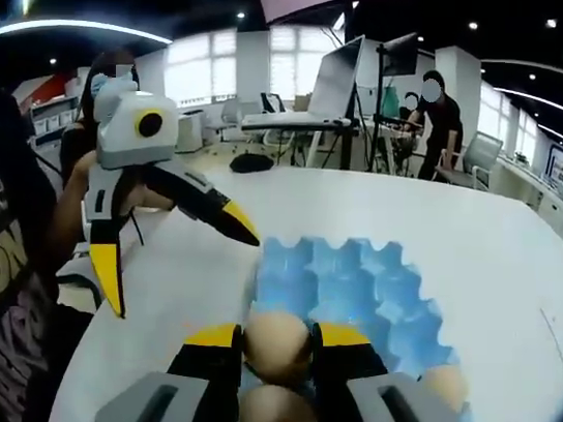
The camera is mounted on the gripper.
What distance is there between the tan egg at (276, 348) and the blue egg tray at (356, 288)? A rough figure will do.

100 millimetres

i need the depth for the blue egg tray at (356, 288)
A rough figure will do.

167 millimetres

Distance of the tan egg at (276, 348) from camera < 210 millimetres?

yes

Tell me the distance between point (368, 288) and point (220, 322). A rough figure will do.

126 millimetres

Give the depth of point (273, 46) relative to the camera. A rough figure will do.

3214 millimetres

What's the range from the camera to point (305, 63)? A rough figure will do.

3336 millimetres

